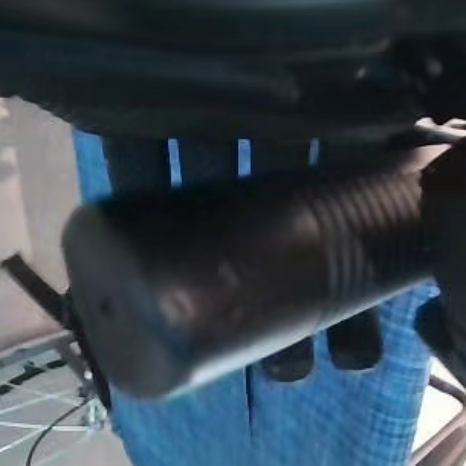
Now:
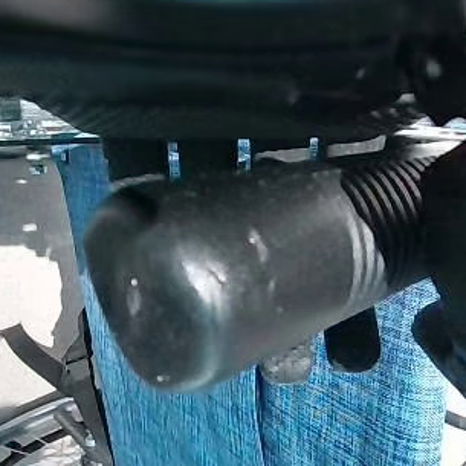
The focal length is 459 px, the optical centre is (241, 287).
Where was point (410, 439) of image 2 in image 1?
[388, 413]
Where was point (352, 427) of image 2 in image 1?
[335, 395]
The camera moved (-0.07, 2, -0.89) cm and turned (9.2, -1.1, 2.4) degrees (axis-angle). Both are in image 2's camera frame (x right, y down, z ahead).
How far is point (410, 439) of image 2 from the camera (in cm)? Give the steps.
Match in image 1: (388, 413)
Lens distortion: small
Without the rotation = (388, 413) rotated by (-9.2, 1.1, -2.4) degrees = (414, 491)
Parallax in y = 491 - 439 = 52 px
Pixels from centre = 491 - 287 = 204 px
Depth = (focal length · move down - pixels from centre · move ahead) / parallax = (459 · 2 - 204 · (-0.89)) / 52 = (918 - (-181.56)) / 52 = 1099.56 / 52 = 21.1 cm
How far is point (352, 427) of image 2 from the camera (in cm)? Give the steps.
Match in image 1: (335, 395)
Lens distortion: small
Without the rotation = (335, 395) rotated by (-9.2, 1.1, -2.4) degrees = (356, 473)
Parallax in y = 473 - 427 = 46 px
Pixels from centre = 473 - 287 = 186 px
Depth = (focal length · move down - pixels from centre · move ahead) / parallax = (459 · 2 - 186 · (-0.89)) / 46 = (918 - (-165.54)) / 46 = 1083.54 / 46 = 23.6 cm
